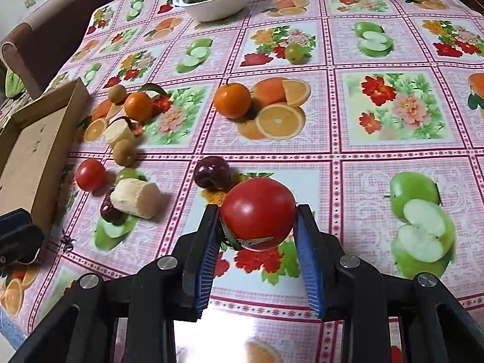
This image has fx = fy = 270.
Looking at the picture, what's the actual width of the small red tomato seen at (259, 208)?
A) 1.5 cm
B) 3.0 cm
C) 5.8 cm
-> B
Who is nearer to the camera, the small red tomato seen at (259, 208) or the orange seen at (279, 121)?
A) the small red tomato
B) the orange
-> A
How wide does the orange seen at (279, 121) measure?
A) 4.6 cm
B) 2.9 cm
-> A
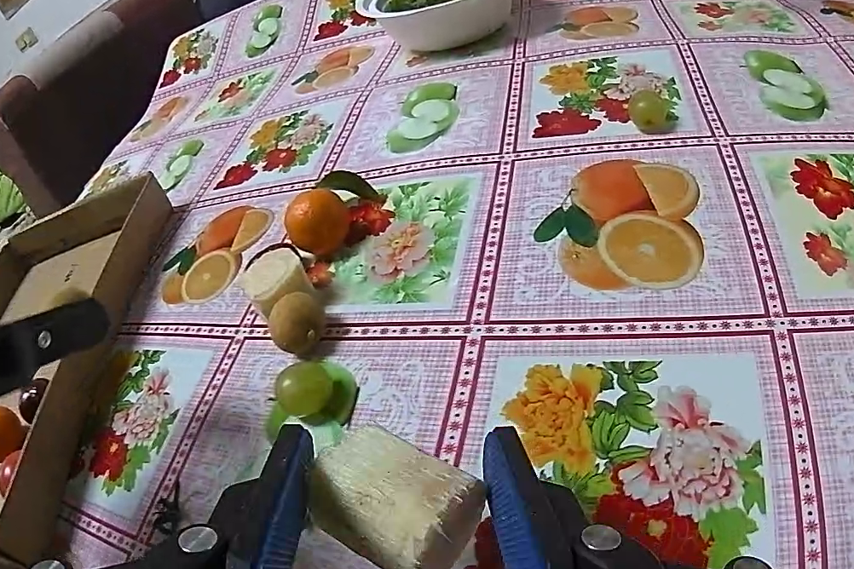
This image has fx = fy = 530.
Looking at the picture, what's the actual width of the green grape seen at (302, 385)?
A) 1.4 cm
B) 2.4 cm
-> B
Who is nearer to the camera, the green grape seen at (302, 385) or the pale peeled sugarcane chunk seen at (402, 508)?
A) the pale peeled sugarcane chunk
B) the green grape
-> A
